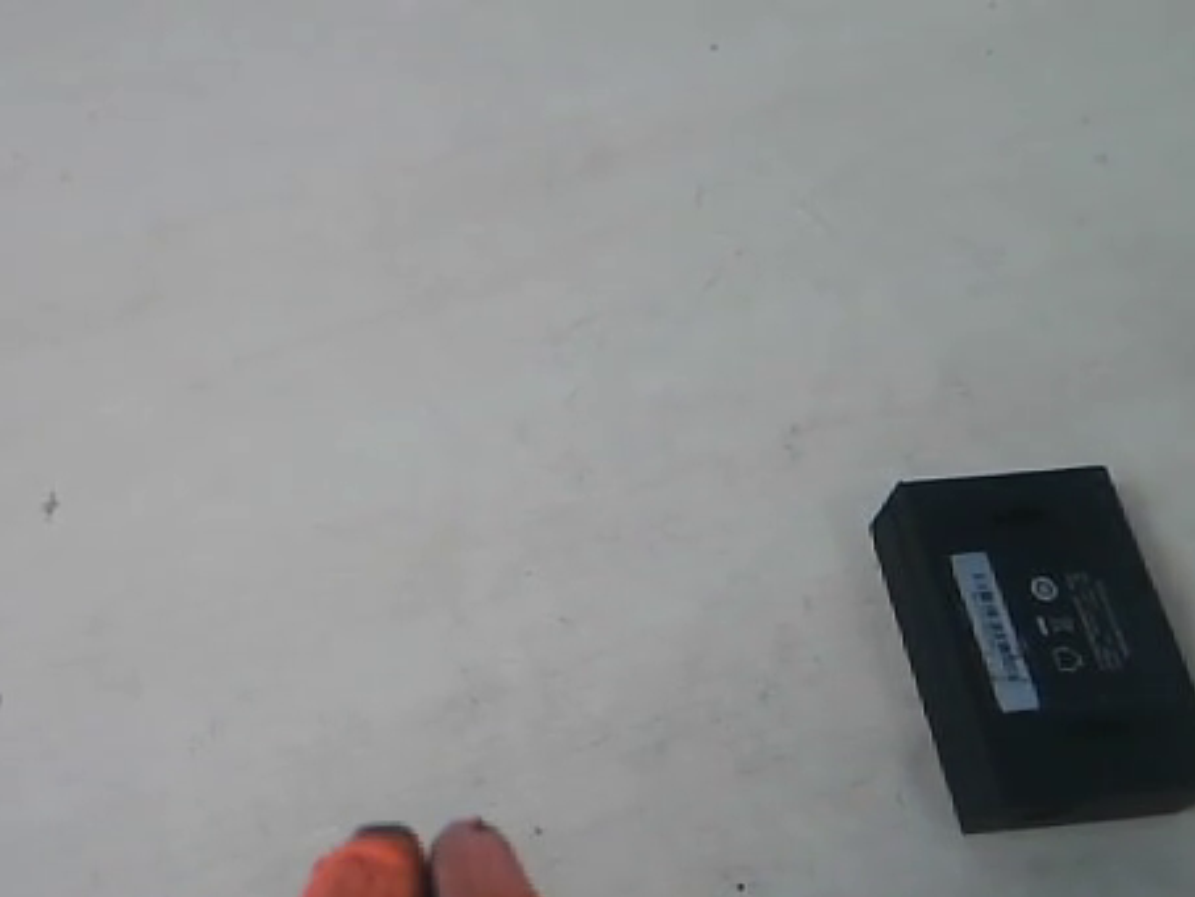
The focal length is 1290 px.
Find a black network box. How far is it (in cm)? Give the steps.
Position in the image: (1059, 695)
Opposite edges: (995, 477), (1100, 819)
Apparent span = sqrt((1100 - 995)^2 + (819 - 477)^2) = 358 px
Physical span ≈ 8.5 cm
Distance = focal length * physical span / apparent span = 1290 * 8.5 / 358 = 30.6 cm
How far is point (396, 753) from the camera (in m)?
0.31
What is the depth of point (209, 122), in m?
0.40
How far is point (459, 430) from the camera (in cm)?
35.2
